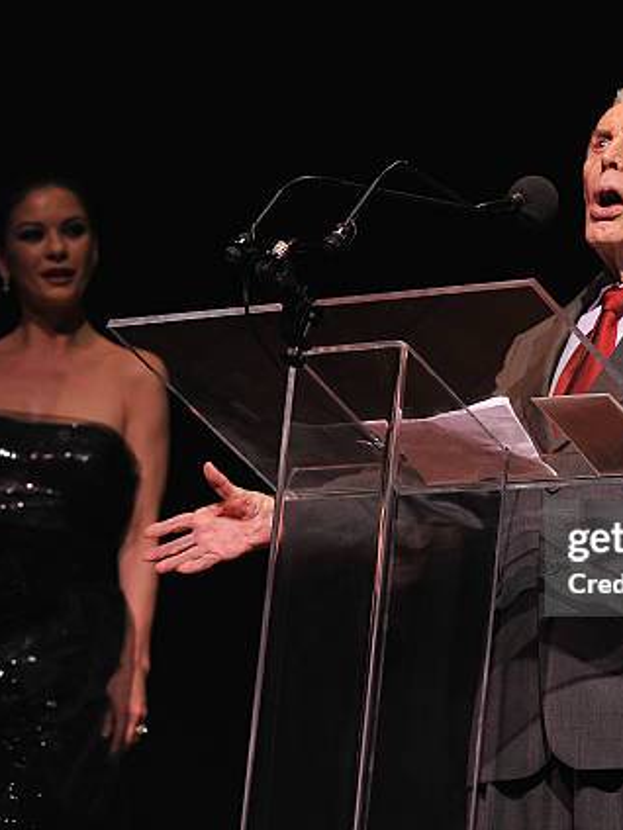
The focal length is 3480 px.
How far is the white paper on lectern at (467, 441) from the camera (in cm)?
414.5
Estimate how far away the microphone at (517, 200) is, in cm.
457.0
